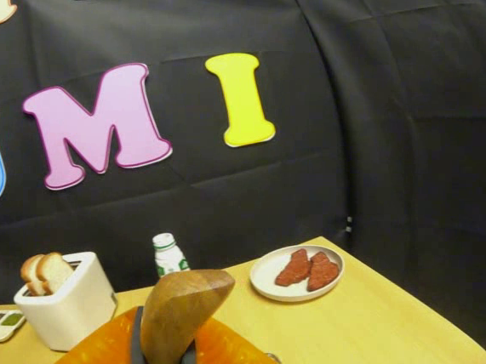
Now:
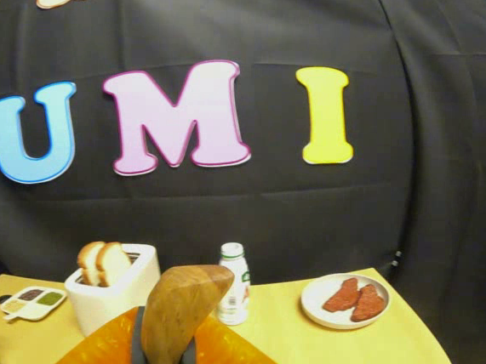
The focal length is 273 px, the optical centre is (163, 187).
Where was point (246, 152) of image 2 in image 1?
[167, 147]
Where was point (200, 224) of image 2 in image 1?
[136, 224]
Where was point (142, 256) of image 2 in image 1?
[83, 262]
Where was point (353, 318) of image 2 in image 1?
[309, 288]
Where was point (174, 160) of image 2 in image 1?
[100, 166]
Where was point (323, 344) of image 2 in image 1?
[285, 319]
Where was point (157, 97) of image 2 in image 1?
[74, 109]
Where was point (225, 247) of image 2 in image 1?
[157, 238]
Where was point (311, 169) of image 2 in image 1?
[236, 152]
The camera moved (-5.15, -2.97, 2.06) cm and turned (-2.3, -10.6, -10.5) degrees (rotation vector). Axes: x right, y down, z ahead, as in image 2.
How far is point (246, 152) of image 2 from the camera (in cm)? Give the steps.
Match in image 1: (167, 147)
Lens distortion: too large to triangulate
Depth by eye: about 69.1 cm
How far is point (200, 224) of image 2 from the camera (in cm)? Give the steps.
Match in image 1: (136, 224)
Lens distortion: too large to triangulate
Depth by eye: about 73.5 cm
